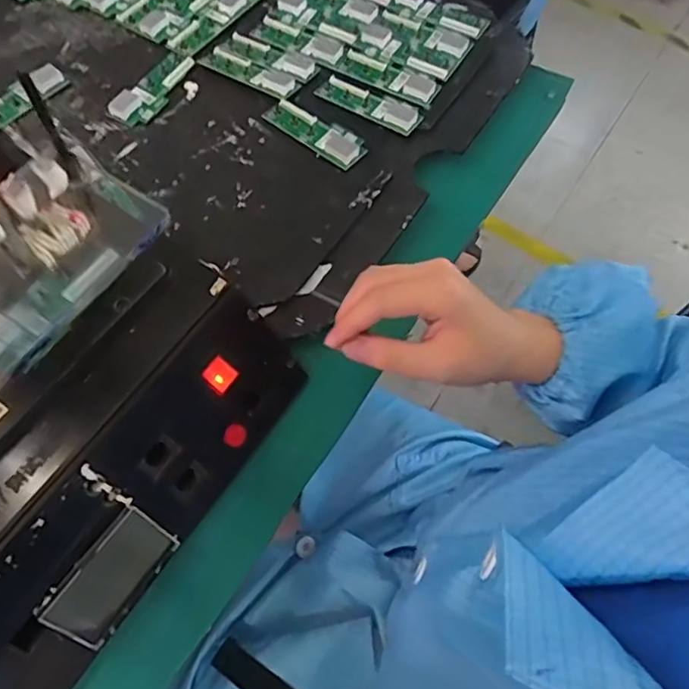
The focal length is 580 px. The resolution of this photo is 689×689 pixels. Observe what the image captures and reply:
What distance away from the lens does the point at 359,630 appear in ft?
1.685

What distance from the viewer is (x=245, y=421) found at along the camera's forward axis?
1.299 feet

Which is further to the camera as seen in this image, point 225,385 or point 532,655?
point 225,385

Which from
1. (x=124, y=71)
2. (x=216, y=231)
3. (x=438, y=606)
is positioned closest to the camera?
(x=438, y=606)

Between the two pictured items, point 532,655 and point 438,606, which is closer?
point 532,655

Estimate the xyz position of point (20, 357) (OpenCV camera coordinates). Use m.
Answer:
(-0.186, 0.007, 0.327)

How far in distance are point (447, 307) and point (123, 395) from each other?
0.197 m

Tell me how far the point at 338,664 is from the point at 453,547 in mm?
219

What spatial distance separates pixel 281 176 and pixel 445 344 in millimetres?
243

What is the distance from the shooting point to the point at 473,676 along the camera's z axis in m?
0.260

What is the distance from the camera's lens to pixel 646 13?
5.873ft

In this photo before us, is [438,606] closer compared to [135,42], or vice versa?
[438,606]

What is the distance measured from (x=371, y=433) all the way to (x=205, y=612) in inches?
11.92

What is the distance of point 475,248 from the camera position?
1.380 metres

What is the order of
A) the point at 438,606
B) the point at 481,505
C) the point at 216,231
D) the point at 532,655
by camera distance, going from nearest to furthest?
the point at 532,655 → the point at 438,606 → the point at 481,505 → the point at 216,231

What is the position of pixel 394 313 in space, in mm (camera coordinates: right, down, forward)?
(28, -18, 328)

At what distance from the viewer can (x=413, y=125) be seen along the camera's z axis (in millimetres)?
516

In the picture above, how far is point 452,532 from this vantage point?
38.4 centimetres

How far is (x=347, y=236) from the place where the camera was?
466mm

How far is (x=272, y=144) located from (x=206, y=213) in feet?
0.309

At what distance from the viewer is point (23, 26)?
56.6 centimetres

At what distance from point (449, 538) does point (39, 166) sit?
0.325 m

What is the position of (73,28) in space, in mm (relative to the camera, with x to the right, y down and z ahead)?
(-276, -322, 568)
